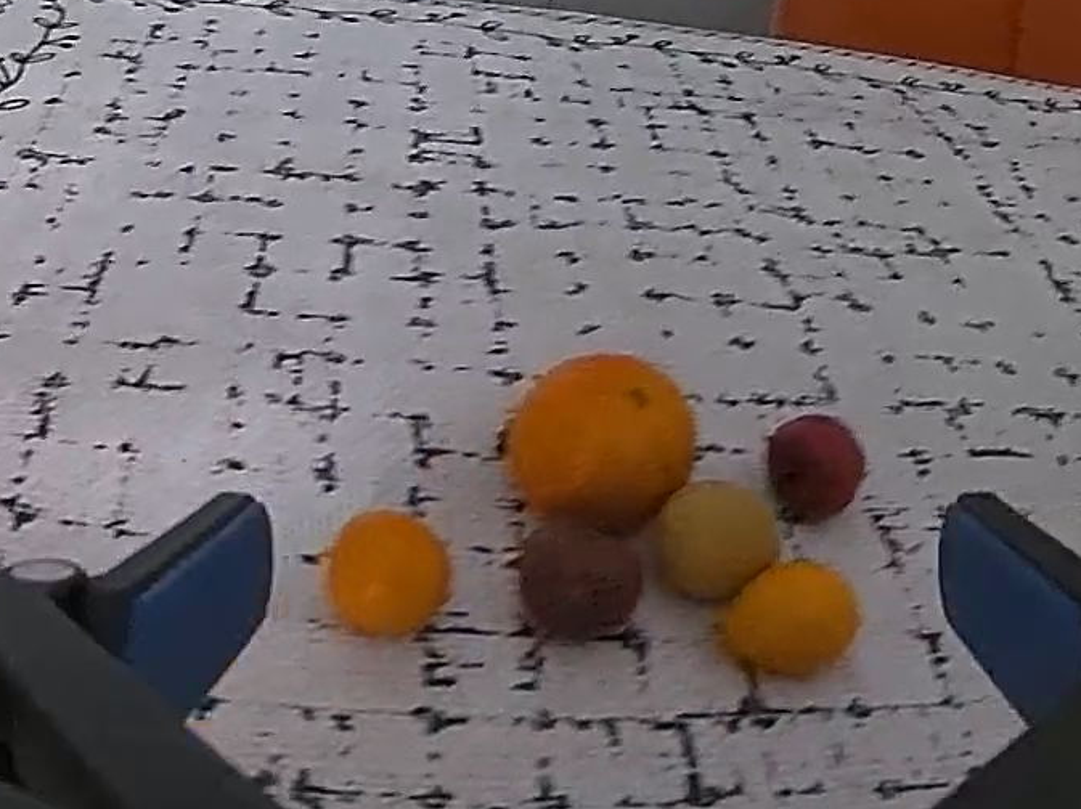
[request] Confirm or deny: the yellow-green fruit located at (717, 533) is wider than 10 mm.
[reply] Yes
[request] If you measured from the camera, would the red fruit located at (815, 461) or the small round brownish fruit located at (574, 570) be closer?
[reply] small round brownish fruit
[request] narrower than 10 mm, the small round brownish fruit located at (574, 570)?
[reply] No
[request] What distance separates the yellow-green fruit located at (717, 533) from the camera (mm)? Just the number.
[reply] 245
